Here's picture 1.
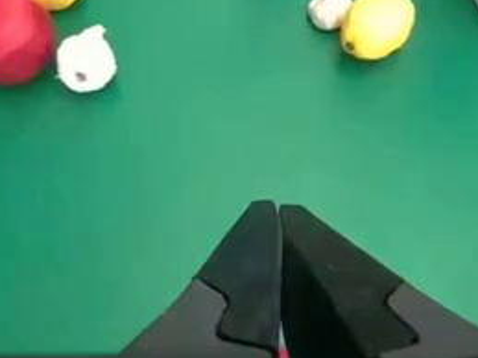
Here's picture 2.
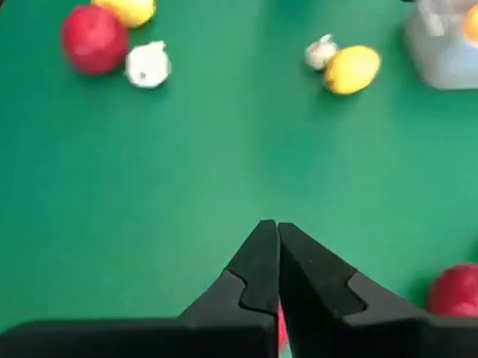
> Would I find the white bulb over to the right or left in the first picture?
left
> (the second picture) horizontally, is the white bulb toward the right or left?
left
